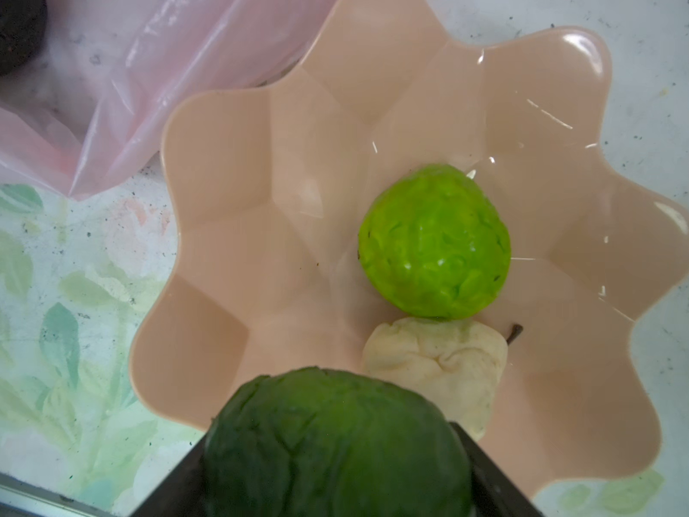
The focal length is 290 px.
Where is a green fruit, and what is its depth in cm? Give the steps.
Location: (433, 238)
Edges: (392, 186), (478, 311)
Apparent size = sqrt((478 - 392)^2 + (311 - 186)^2) = 152 px
Actual size: about 6.9 cm
Distance from the camera = focal length * actual size / apparent size = 290 * 6.9 / 152 = 13.2 cm
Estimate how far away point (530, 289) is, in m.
0.178
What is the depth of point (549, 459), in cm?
15.3
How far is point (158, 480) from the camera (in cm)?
18.5
